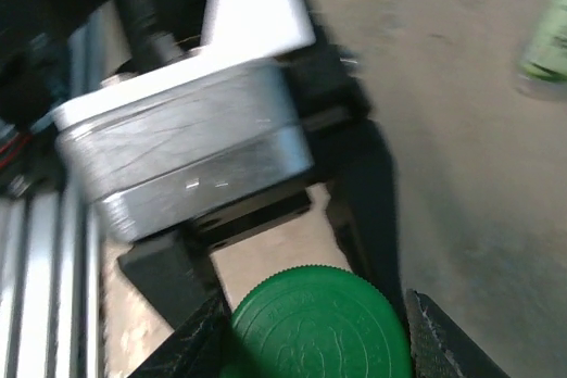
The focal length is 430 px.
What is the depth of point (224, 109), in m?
0.077
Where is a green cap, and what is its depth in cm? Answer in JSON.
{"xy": [316, 355], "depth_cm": 7.9}
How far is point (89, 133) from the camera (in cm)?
7.4
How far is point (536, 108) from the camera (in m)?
0.421
